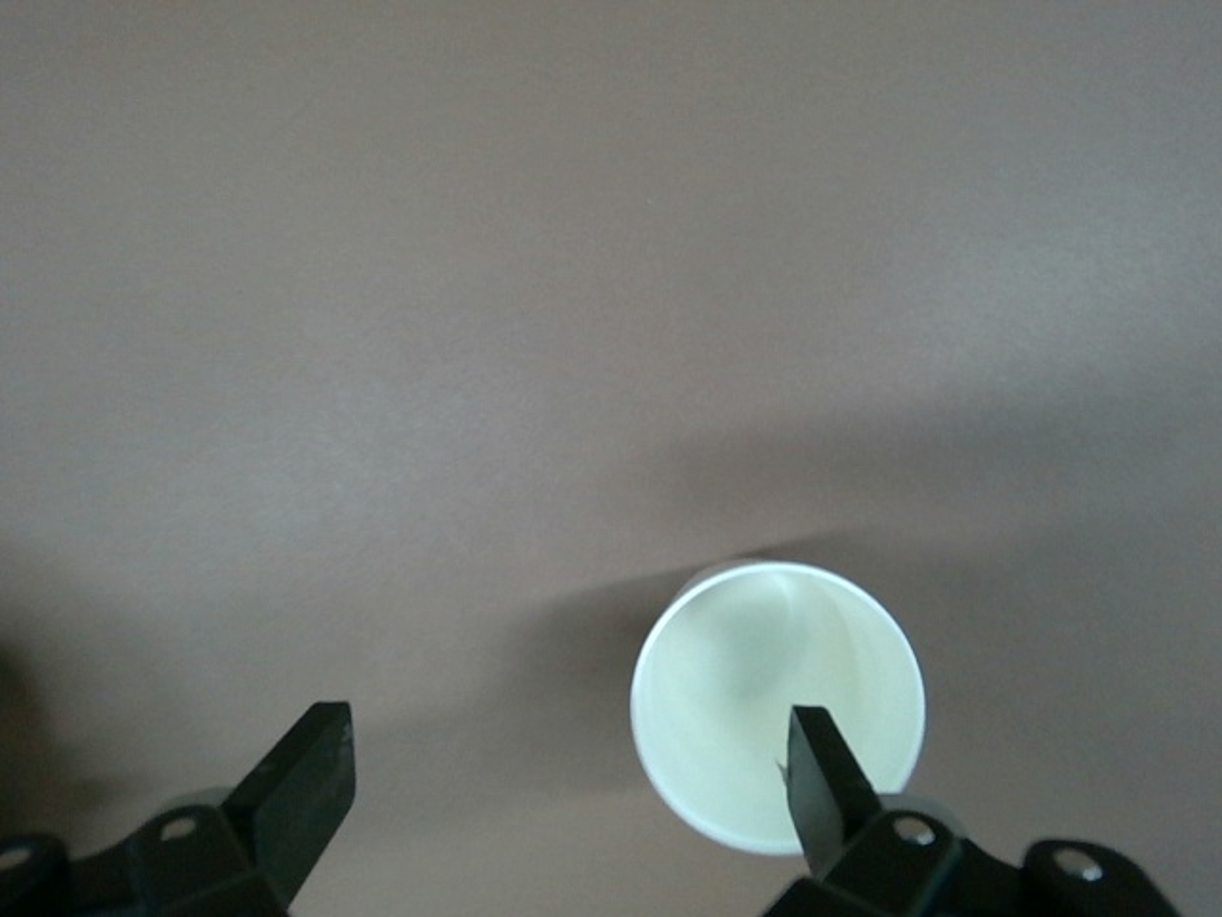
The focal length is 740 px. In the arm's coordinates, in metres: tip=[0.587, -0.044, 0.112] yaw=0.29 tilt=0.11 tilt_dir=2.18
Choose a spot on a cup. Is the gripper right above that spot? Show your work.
Cup: pixel (760, 639)
Spot straight below the gripper: (601, 636)
Error right in the picture ≈ 0.059 m
Error up in the picture ≈ -0.001 m
Picture right, in the arm's axes = (cos(yaw), sin(yaw)) = (cos(0.29), sin(0.29)) = (0.958, 0.286)
Picture up, in the arm's axes = (-sin(yaw), cos(yaw)) = (-0.286, 0.958)
Move = error right * picture right + error up * picture up = 0.059 * (0.958, 0.286) + (-0.001) * (-0.286, 0.958) = (0.057, 0.016) m
Target = tip + move = (0.587, -0.044) + (0.057, 0.016) = (0.644, -0.028) m
Distance to move = sqrt(0.057^2 + 0.016^2) = 0.059 m
Lined up (within 0.02 m)? 0.059 >= 0.02, so no
